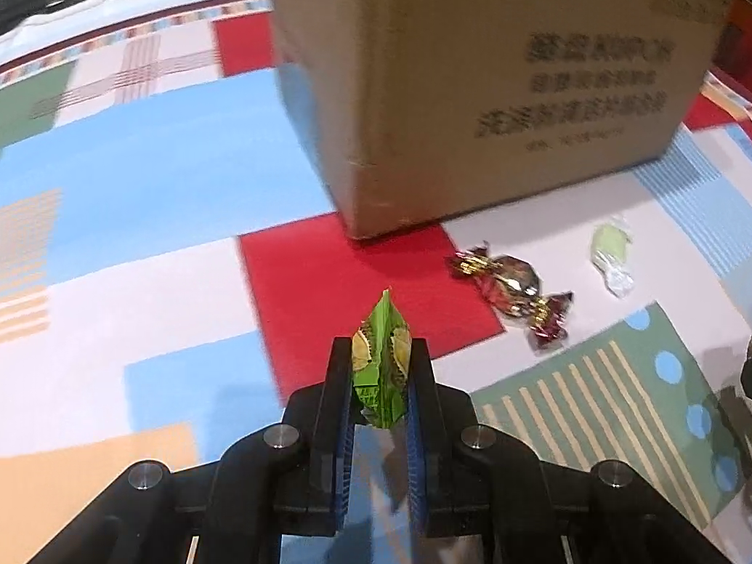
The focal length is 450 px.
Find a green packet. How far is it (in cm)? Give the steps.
Position in the image: (381, 346)
Endpoints: (352, 357), (408, 360)
Size in the image = √((408 − 352)² + (360 − 357)²) = 56 px
Real size ≈ 1.4 cm
Distance from the camera = focal length × real size / size in the image = 450 × 1.4 / 56 = 11.2 cm
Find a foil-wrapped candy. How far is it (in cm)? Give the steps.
Position in the image: (506, 280)
Endpoints: (496, 308), (532, 268)
Size in the image = √((532 − 496)² + (308 − 268)²) = 54 px
Real size ≈ 2.3 cm
Distance from the camera = focal length × real size / size in the image = 450 × 2.3 / 54 = 19.2 cm
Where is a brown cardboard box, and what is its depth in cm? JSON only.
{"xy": [478, 41], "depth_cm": 14.0}
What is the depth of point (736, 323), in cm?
18.6
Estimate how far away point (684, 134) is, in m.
0.295
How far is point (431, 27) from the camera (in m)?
0.130
